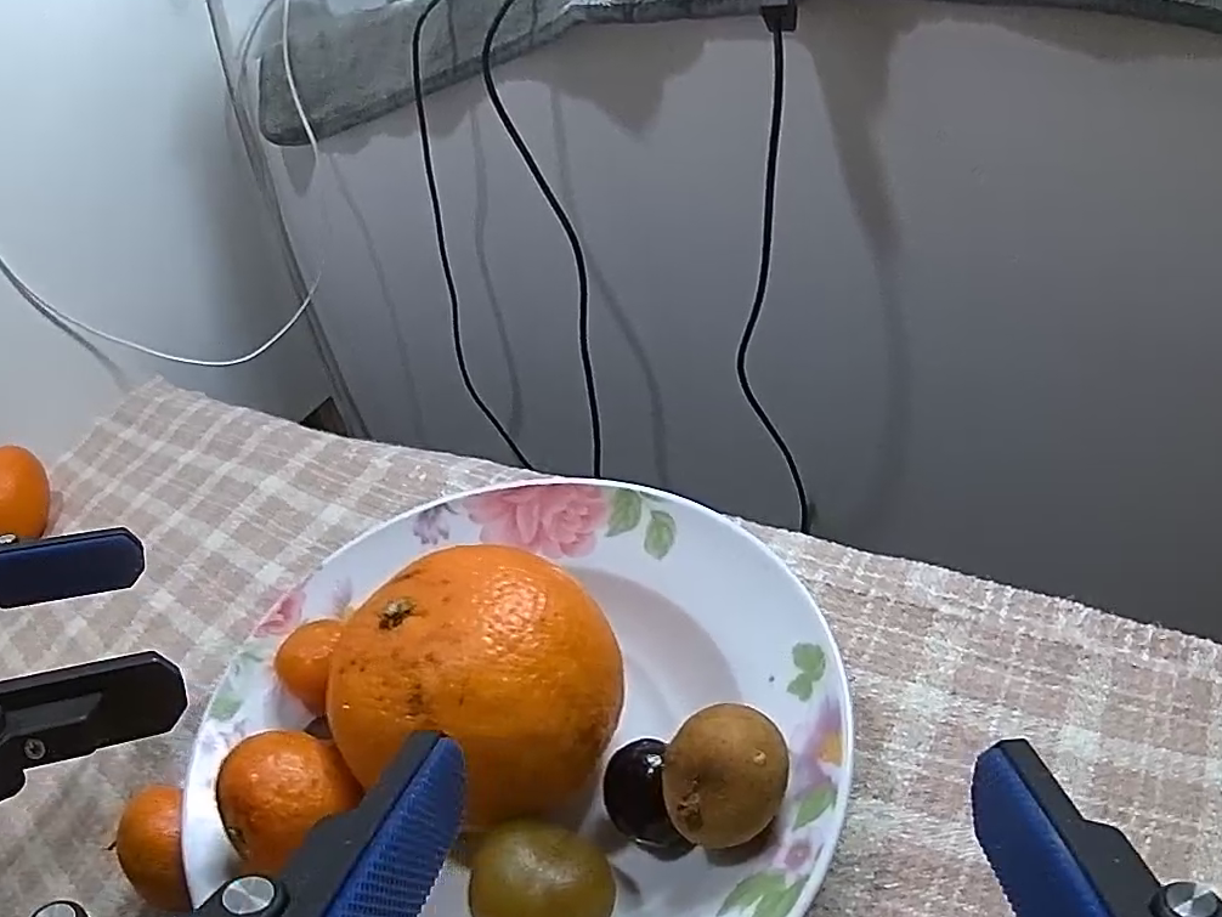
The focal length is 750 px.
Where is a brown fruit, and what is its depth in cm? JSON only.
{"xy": [724, 767], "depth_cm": 14.2}
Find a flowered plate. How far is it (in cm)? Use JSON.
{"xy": [711, 618], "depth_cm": 20.1}
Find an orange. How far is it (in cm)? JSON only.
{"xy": [488, 646], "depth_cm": 14.9}
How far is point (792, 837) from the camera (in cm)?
14.6
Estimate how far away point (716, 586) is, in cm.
20.4
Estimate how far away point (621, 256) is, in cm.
41.1
